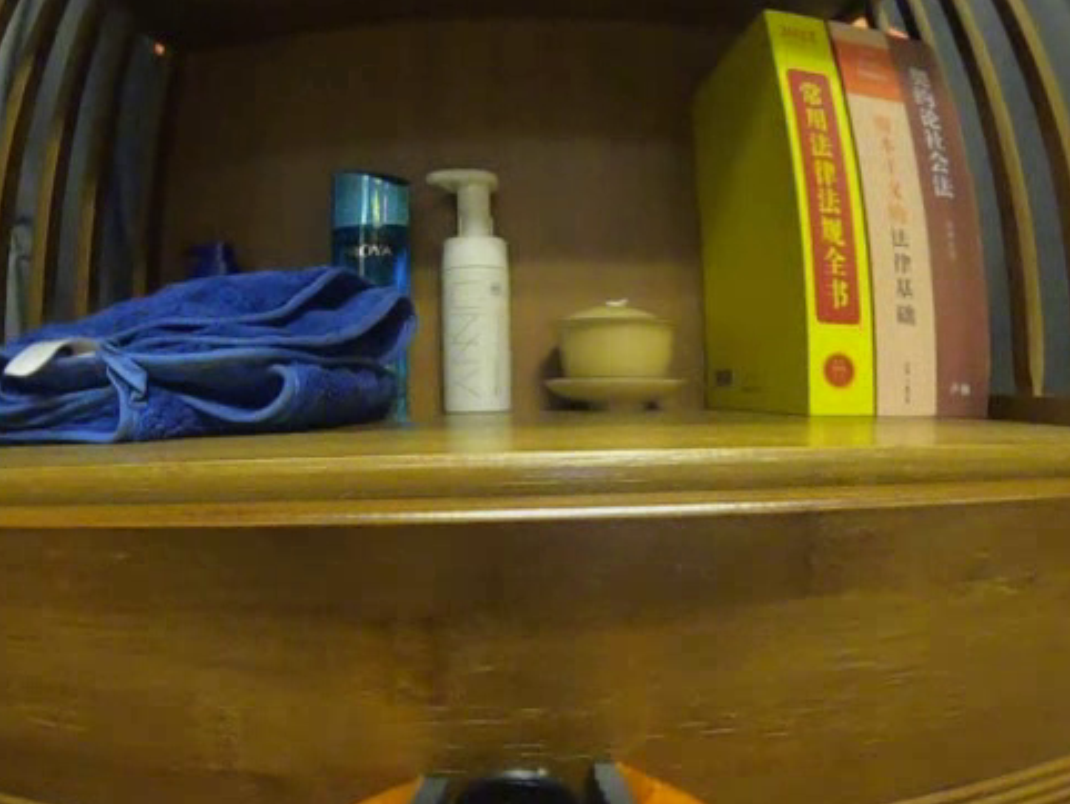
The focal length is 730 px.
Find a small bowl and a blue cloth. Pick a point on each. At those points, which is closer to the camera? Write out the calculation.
Small bowl: at (618, 338), depth ≈ 44.0 cm
Blue cloth: at (263, 349), depth ≈ 25.5 cm
Compare the depths: 25.5 < 44.0
Closer: blue cloth
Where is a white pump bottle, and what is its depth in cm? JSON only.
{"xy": [478, 283], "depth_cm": 45.5}
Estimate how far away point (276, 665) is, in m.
0.14
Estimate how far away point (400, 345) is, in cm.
36.7
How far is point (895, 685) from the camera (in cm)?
15.0
